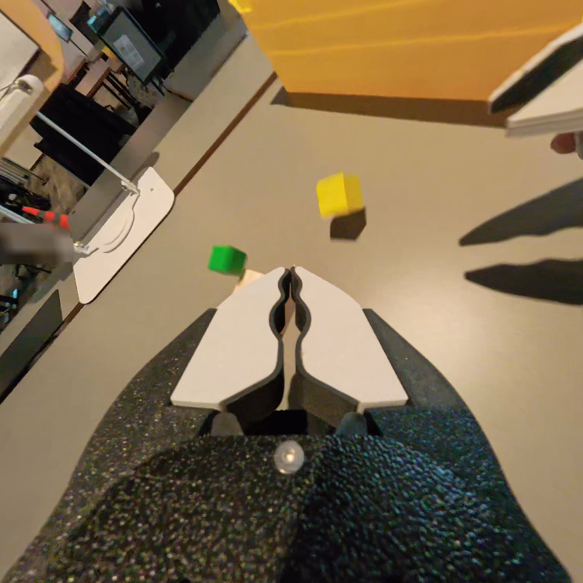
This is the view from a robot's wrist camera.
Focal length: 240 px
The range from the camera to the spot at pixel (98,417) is 28 cm.
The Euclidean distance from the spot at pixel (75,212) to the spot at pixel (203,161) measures 211 cm.
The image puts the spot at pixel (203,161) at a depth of 38 cm.
